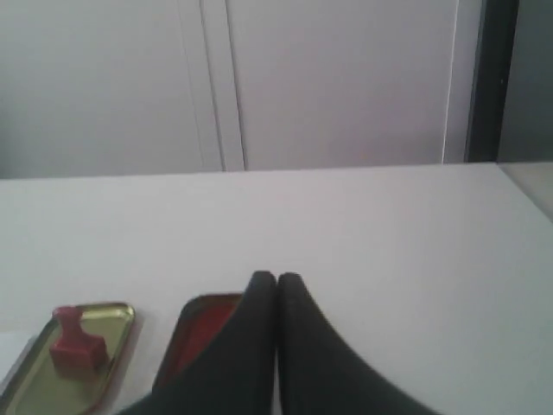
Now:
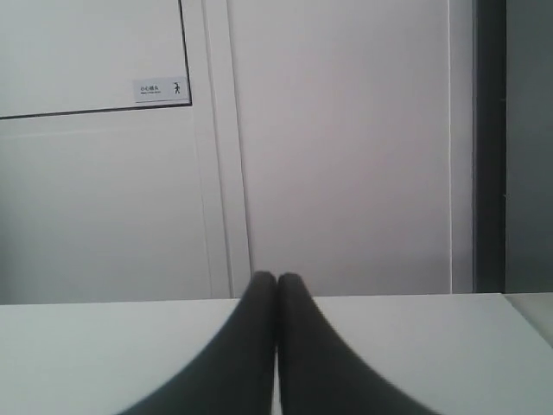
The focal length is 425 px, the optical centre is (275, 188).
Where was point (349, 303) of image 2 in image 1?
[341, 173]
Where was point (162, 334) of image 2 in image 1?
[153, 200]
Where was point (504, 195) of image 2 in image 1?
[511, 65]
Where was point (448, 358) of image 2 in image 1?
[436, 221]
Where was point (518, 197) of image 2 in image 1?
[526, 67]
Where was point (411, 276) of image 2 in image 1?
[405, 151]
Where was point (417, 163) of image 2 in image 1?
[423, 28]
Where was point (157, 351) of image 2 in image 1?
[149, 215]
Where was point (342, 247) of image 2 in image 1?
[336, 121]
